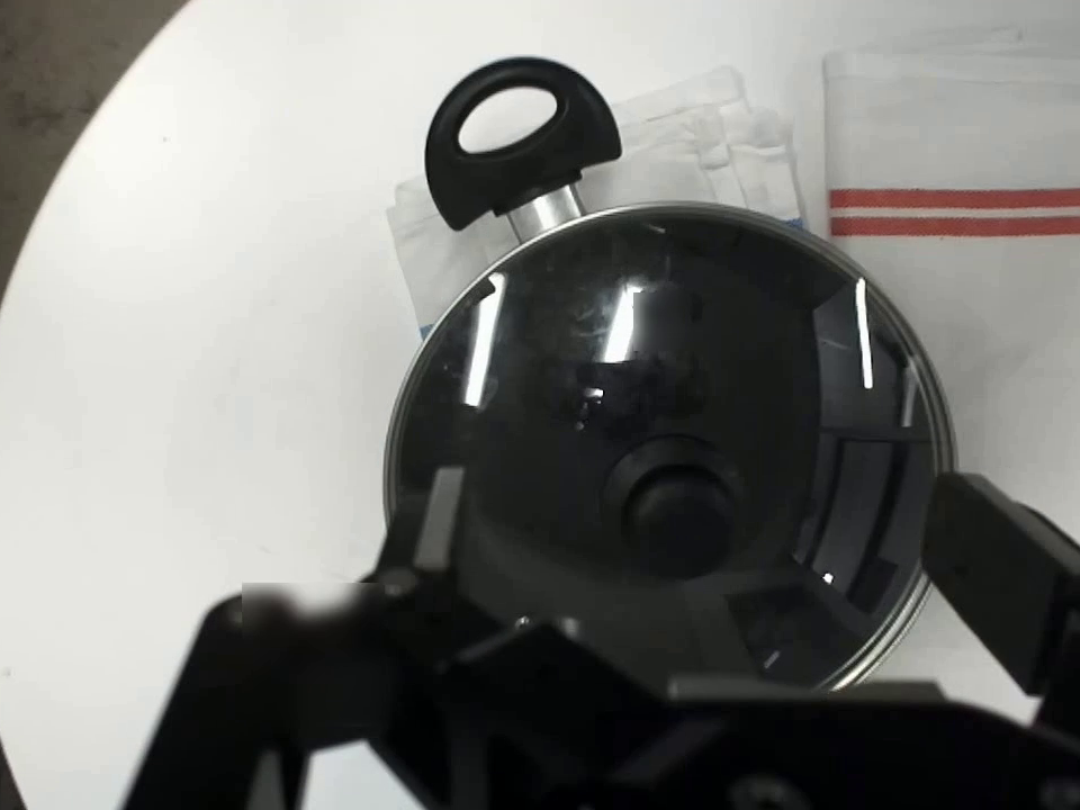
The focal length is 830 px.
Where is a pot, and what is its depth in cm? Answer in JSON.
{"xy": [673, 389], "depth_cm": 35.4}
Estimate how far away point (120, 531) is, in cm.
50.4
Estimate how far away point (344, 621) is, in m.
0.116
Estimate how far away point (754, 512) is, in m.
0.362
